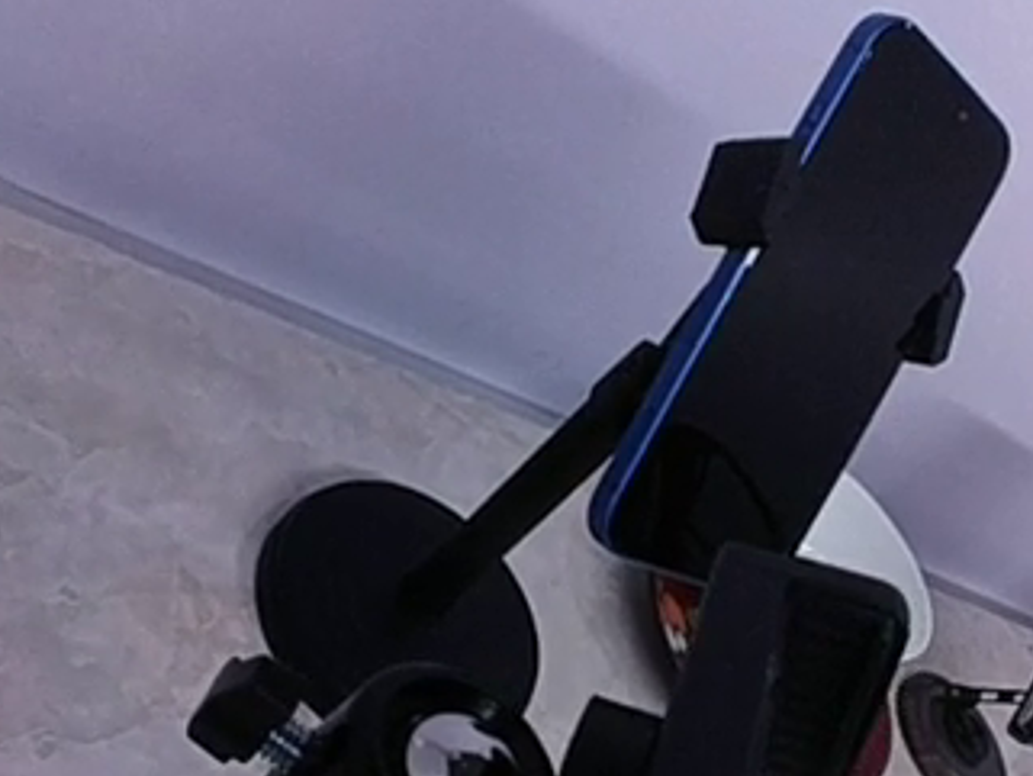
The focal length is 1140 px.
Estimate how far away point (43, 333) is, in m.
0.361
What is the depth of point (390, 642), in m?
0.383
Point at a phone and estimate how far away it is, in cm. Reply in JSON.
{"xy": [783, 355], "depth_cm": 27.2}
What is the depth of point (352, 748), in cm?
11.6
